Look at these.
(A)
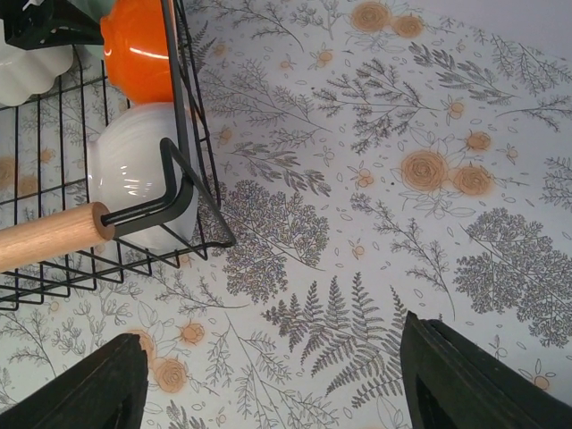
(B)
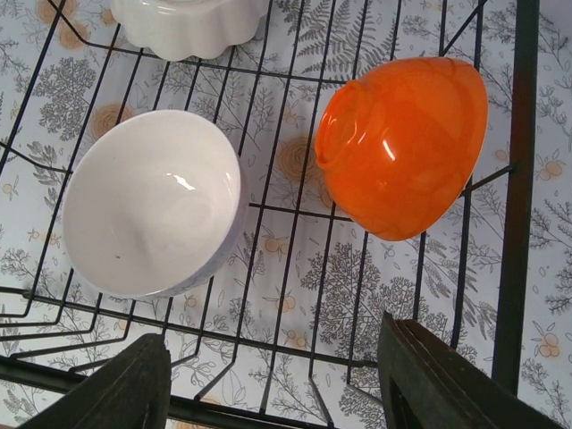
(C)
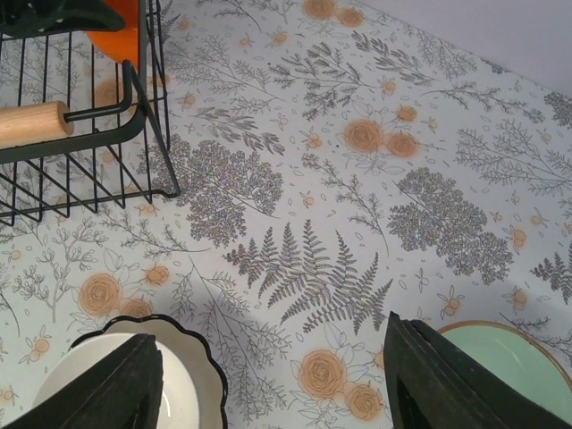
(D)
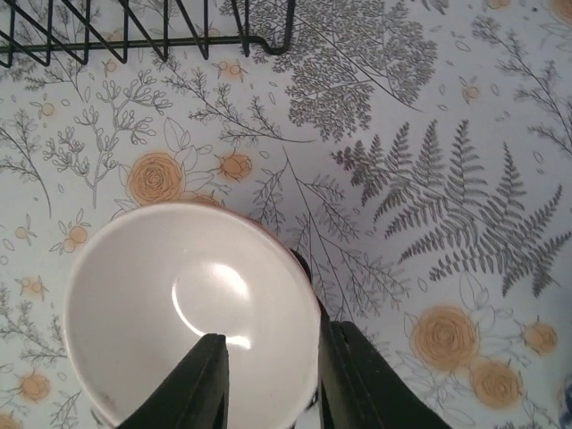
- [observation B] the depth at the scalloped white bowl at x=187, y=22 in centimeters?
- The camera is 29.1 centimetres from the scalloped white bowl at x=187, y=22.
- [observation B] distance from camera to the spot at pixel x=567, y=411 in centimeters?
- Maybe 27.9 centimetres.
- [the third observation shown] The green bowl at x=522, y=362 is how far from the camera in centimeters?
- 28.3 centimetres or so.
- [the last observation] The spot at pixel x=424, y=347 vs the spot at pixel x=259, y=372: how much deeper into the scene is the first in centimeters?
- Something like 5.0 centimetres.
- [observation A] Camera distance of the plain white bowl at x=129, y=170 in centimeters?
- Depth: 25.1 centimetres.
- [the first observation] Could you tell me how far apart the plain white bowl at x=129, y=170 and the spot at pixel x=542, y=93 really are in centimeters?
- Straight line: 36.2 centimetres.
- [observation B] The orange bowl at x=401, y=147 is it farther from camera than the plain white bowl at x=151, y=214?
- no
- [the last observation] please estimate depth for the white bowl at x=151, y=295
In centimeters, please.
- Looks like 20.5 centimetres.
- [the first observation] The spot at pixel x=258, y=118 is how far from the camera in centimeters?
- Close to 38.8 centimetres.
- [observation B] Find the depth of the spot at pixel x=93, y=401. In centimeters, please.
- It's 5.8 centimetres away.
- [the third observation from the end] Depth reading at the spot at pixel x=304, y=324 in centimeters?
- The camera is 29.1 centimetres from the spot at pixel x=304, y=324.
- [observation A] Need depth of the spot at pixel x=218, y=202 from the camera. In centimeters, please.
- 36.5 centimetres, roughly.
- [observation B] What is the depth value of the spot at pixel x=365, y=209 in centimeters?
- Around 23.0 centimetres.
